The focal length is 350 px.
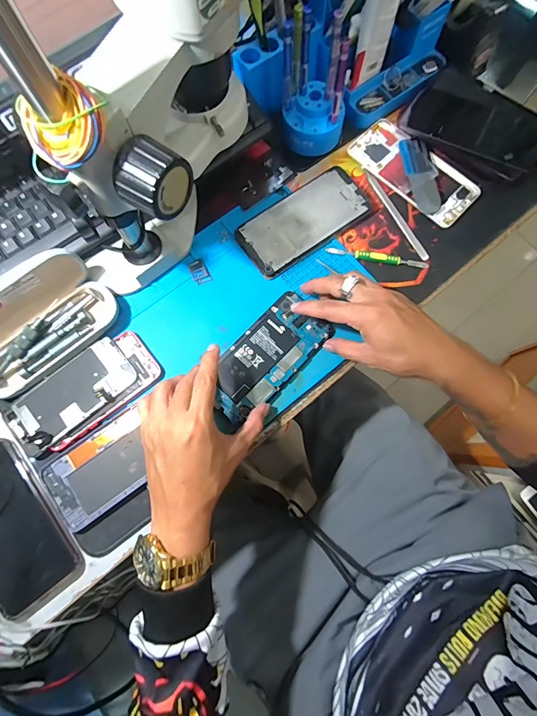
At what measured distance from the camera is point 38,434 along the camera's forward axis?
364 mm

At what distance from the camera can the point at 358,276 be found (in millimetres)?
361

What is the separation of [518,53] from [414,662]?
189.4cm

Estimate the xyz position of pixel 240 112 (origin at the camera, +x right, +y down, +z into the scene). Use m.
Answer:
(-0.028, -0.242, 0.349)

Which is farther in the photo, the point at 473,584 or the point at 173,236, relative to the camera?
the point at 173,236

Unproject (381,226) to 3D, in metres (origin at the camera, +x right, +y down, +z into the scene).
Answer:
(0.141, -0.164, 0.440)

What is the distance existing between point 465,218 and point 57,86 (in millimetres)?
441

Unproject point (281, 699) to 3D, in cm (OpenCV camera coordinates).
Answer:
(1.5, 39.6, 41.1)

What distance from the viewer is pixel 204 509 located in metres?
0.307

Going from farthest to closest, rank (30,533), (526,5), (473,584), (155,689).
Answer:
(526,5) > (30,533) > (473,584) > (155,689)

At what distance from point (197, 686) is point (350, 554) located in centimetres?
21.4

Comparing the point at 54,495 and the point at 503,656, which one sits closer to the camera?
the point at 503,656

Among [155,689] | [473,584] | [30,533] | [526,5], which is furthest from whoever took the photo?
[526,5]

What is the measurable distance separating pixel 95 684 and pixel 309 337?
1.642 ft

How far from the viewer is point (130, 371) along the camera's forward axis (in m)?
0.386

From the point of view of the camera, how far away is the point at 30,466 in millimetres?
369

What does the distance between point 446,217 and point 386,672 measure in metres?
0.488

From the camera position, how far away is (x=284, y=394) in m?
0.390

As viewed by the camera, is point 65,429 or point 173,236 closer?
point 65,429

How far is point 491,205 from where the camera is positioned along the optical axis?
1.480ft

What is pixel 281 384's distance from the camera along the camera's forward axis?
1.264 feet

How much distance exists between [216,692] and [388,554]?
22.7cm

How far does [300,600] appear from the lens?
1.441 ft
